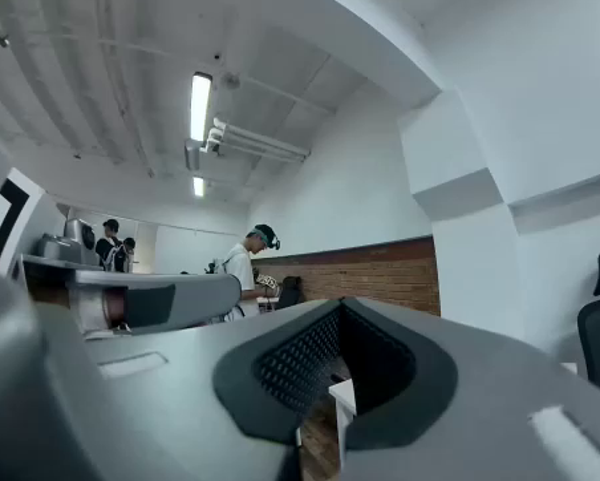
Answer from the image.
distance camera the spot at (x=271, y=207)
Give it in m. 4.042 m
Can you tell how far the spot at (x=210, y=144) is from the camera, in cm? 261.3 cm
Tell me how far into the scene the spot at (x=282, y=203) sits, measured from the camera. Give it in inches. 137.4 in
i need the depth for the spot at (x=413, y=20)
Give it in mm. 842 mm
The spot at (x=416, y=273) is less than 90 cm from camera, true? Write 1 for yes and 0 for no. 0
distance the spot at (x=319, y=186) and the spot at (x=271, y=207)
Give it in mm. 1913 mm
